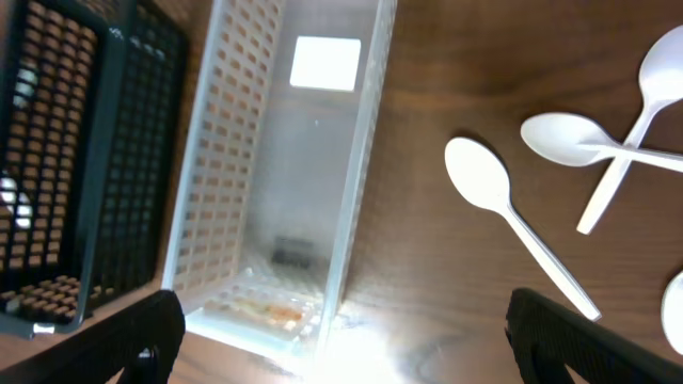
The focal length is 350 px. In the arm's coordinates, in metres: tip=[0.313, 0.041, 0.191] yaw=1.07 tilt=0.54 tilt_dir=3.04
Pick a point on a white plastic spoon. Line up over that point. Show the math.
White plastic spoon: pixel (562, 137)
Spot straight below the gripper: (394, 247)
Error right in the picture ≈ 0.129 m
Error up in the picture ≈ 0.088 m
Picture right, in the arm's axes = (cos(yaw), sin(yaw)) = (cos(1.07), sin(1.07)) = (0.480, 0.877)
Picture up, in the arm's axes = (-sin(yaw), cos(yaw)) = (-0.877, 0.480)
Move = error right × picture right + error up × picture up = 0.129 × (0.480, 0.877) + 0.088 × (-0.877, 0.480) = (-0.015, 0.155) m
Goal = tip + move = (0.313, 0.041) + (-0.015, 0.155) = (0.298, 0.196) m
Distance to move = √((-0.015)² + 0.155²) = 0.156 m
Already lined up (within 0.02 m)? 0.156 ≥ 0.02, so no
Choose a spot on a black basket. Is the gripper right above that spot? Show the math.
Black basket: pixel (93, 59)
Spot straight below the gripper: (394, 247)
Error right in the picture ≈ -0.300 m
Error up in the picture ≈ 0.182 m
Picture right, in the arm's axes = (cos(yaw), sin(yaw)) = (cos(1.07), sin(1.07)) = (0.480, 0.877)
Picture up, in the arm's axes = (-sin(yaw), cos(yaw)) = (-0.877, 0.480)
Move = error right × picture right + error up × picture up = -0.300 × (0.480, 0.877) + 0.182 × (-0.877, 0.480) = (-0.304, -0.176) m
Goal = tip + move = (0.313, 0.041) + (-0.304, -0.176) = (0.009, -0.135) m
Distance to move = √((-0.304)² + (-0.176)²) = 0.351 m
Lined up (within 0.02 m)? 0.351 ≥ 0.02, so no
